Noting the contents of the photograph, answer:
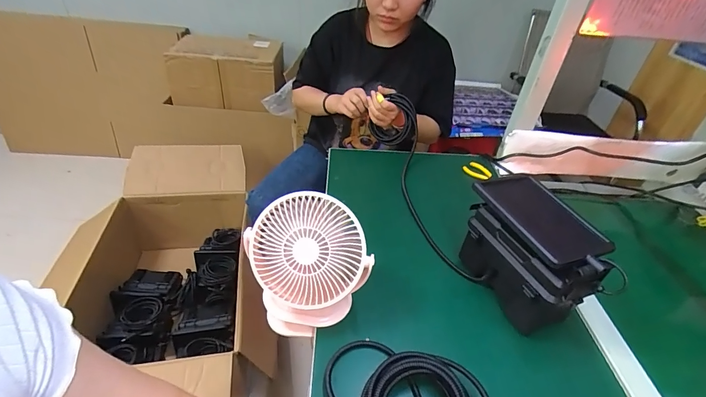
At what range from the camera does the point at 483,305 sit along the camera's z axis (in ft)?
1.757

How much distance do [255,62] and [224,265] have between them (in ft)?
2.816

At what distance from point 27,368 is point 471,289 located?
51.9cm

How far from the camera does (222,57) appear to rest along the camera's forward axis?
1550mm

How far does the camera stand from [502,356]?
48.2 centimetres

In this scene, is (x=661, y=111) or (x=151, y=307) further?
(x=661, y=111)

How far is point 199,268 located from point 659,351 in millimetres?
1396

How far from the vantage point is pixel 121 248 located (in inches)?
57.35

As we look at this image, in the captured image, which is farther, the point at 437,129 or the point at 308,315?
the point at 437,129

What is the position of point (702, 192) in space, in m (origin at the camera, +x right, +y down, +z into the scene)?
(0.799, -0.013, 0.807)

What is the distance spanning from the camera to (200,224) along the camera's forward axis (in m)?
1.463

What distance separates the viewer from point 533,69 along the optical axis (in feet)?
2.309

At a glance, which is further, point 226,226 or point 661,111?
point 661,111

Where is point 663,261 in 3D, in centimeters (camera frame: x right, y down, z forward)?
(77.2, 15.7, 87.7)

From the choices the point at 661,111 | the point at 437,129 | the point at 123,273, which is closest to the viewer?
the point at 437,129

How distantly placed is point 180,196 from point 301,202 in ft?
3.613

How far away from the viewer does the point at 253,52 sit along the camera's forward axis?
60.77 inches

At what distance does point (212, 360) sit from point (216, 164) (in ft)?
2.643

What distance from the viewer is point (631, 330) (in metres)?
0.837

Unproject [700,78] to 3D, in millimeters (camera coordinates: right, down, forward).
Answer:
(1595, -551, 1623)

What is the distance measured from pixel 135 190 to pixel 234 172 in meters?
0.373

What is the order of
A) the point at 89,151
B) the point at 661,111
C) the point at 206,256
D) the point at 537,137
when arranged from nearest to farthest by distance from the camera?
1. the point at 537,137
2. the point at 206,256
3. the point at 661,111
4. the point at 89,151

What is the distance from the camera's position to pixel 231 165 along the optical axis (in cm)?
142.9
